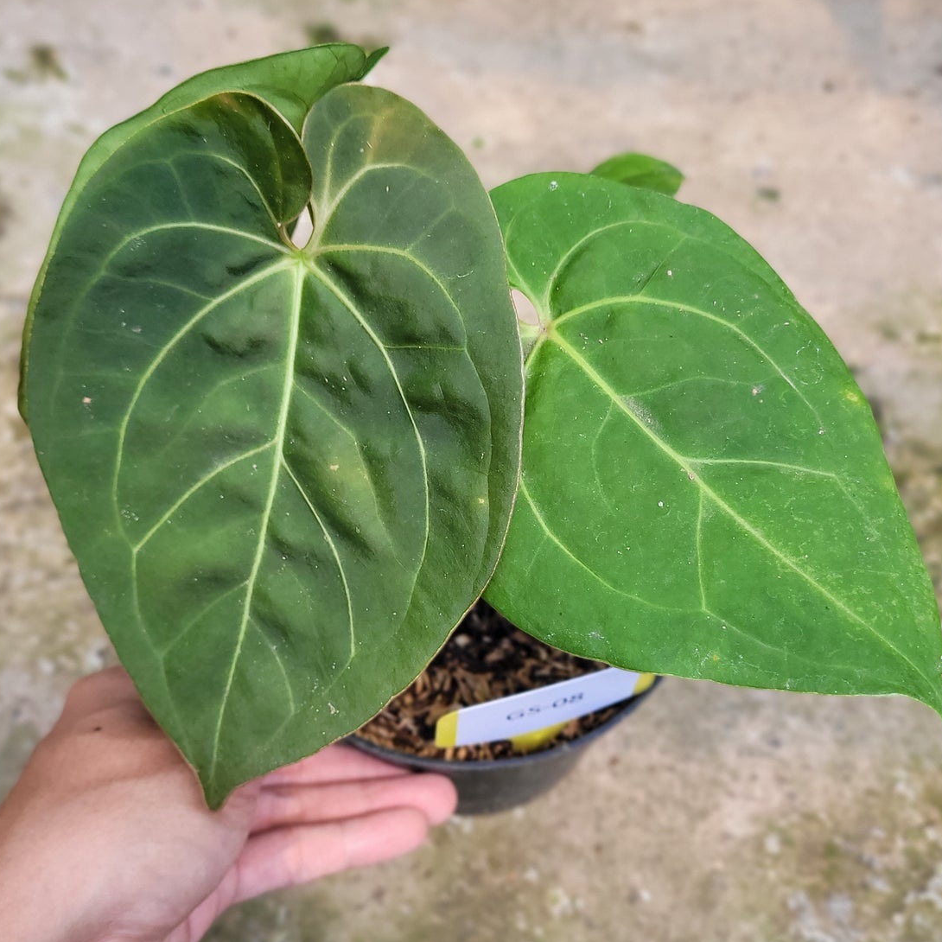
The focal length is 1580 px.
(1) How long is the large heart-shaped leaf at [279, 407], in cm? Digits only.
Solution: 19.5
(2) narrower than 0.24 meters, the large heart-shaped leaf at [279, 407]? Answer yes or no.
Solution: yes
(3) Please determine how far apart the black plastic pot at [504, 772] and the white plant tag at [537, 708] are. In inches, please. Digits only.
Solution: 2.6
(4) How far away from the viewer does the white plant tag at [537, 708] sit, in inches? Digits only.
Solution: 21.2
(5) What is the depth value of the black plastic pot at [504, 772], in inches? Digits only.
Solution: 23.4
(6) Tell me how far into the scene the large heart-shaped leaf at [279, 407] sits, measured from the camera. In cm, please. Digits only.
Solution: 43.5
